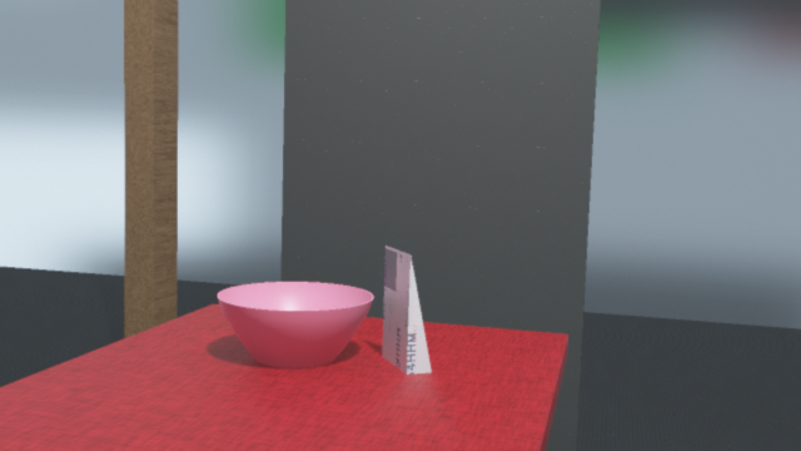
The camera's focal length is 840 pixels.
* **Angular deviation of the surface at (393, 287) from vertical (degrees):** 0
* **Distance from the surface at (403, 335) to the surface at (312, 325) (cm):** 10.1
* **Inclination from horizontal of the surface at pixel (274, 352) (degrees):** 54
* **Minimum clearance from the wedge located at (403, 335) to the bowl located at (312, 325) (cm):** 1.3
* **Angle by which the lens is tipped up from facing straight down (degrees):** 84
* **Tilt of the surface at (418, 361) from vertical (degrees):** 0
